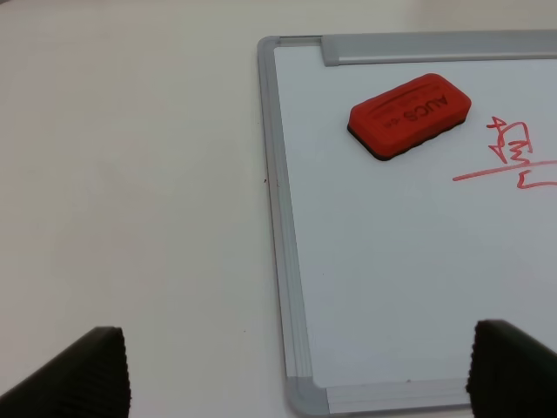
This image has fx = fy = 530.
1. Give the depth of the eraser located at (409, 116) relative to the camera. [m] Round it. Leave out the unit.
0.47
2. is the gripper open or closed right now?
it's open, with its two black fingers spread wide apart.
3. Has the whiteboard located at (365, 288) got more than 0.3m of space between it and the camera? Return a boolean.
true
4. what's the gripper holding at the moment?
nothing
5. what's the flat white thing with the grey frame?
a whiteboard
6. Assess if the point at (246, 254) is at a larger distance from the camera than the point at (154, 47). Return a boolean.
false
